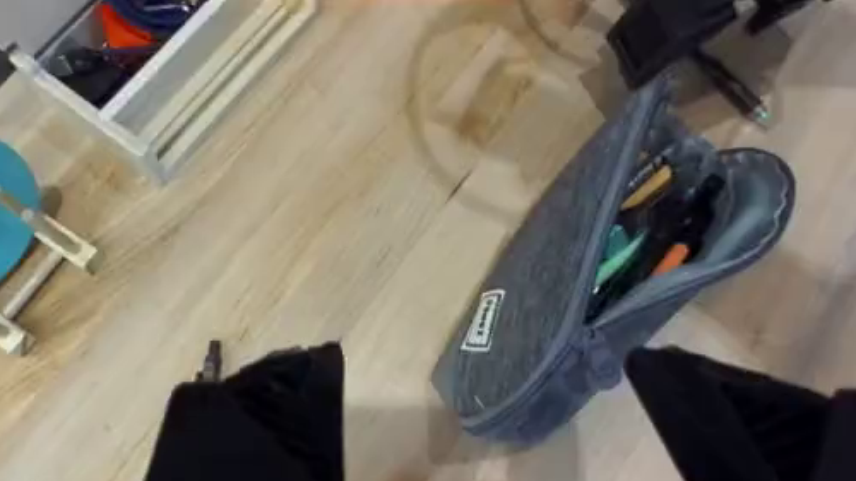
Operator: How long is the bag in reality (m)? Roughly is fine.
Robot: Somewhere around 0.23 meters.
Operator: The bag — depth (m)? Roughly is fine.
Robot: Estimated at 0.31 meters.
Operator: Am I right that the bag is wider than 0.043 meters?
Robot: Yep
